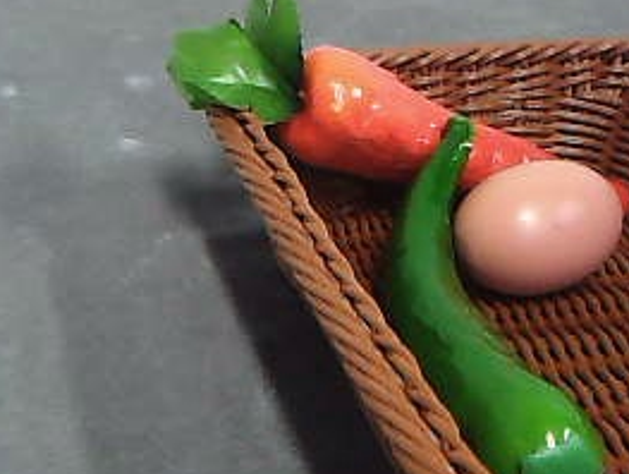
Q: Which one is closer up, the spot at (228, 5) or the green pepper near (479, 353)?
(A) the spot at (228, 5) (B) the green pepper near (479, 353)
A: B
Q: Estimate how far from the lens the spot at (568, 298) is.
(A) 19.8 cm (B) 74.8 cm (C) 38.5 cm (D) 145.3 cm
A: C
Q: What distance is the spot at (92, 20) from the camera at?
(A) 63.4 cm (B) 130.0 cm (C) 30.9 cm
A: A
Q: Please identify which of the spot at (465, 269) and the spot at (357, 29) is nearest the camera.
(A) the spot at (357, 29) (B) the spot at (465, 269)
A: B
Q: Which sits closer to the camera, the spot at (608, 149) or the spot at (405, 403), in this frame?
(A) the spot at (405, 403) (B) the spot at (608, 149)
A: A
